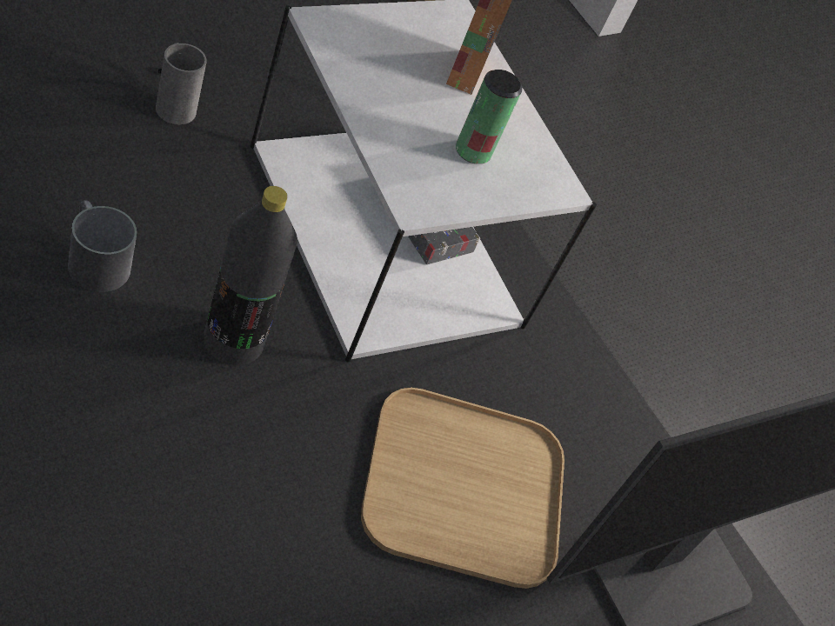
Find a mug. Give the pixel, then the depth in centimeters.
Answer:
(101,237), 179.8 centimeters

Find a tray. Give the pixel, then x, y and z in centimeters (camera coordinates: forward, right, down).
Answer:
(464, 489), at (173.1, 6.6, 24.7)

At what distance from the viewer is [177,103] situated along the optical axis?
6.469 feet

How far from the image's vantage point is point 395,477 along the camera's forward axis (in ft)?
5.609

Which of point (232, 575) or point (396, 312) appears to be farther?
point (396, 312)

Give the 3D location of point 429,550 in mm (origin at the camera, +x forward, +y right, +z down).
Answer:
(1655, 16, 319)

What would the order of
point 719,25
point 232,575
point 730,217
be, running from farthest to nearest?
point 719,25 → point 730,217 → point 232,575

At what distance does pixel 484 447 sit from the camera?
1.785 metres

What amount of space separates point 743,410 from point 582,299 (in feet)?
1.582

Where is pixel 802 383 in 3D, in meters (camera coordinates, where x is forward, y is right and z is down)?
(3.173, 0.988, 0.182)

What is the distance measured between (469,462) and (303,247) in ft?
1.403

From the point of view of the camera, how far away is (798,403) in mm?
1369

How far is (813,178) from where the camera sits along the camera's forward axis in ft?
12.197

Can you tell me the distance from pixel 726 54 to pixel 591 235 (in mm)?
1083

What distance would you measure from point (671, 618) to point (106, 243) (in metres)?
0.962

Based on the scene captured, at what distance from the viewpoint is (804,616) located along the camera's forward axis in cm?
273.2

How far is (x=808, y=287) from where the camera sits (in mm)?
3409

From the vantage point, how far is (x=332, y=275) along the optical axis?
1.890m

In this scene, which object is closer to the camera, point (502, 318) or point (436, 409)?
point (436, 409)
